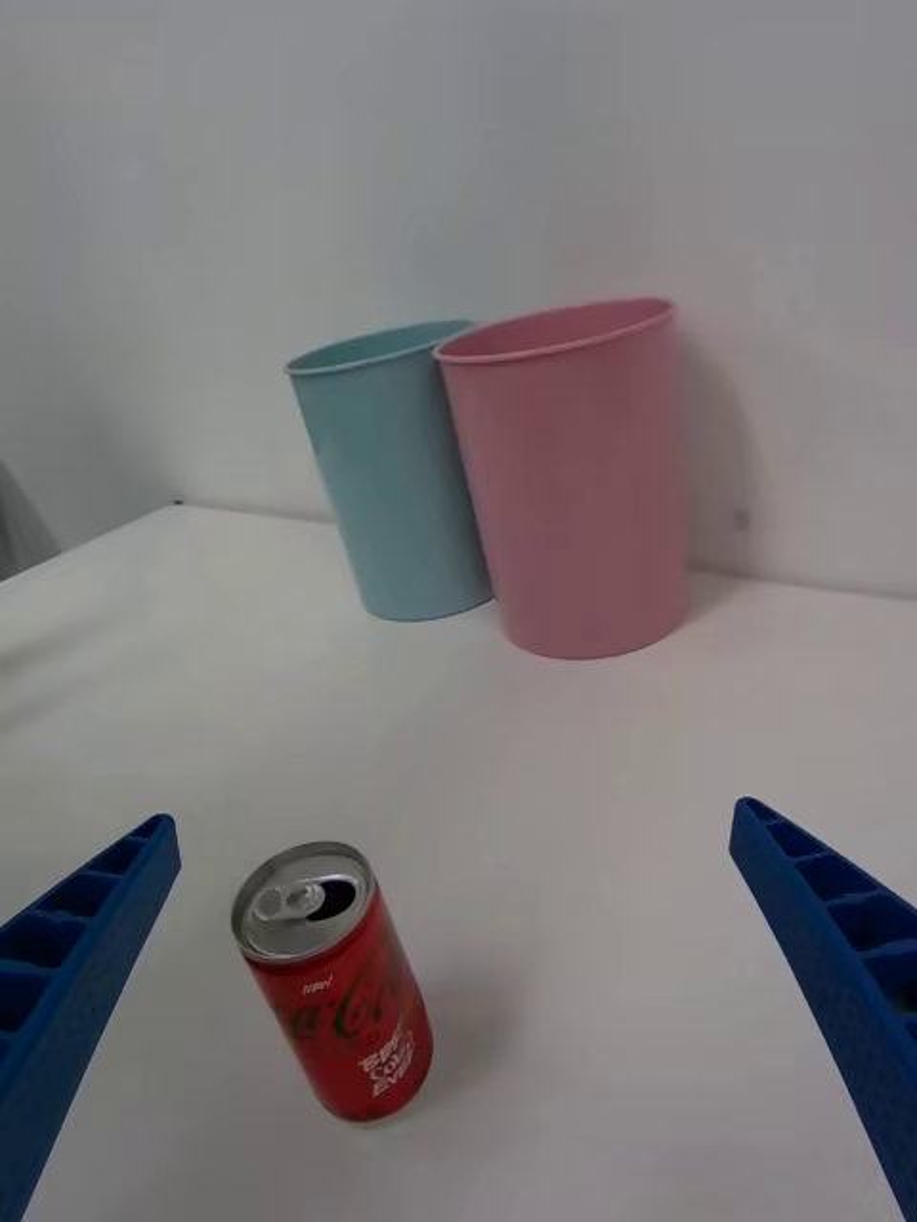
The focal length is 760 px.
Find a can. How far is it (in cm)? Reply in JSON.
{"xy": [339, 990], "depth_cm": 25.2}
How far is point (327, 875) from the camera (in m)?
0.274
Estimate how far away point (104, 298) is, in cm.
100.5
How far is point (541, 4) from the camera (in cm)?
49.4
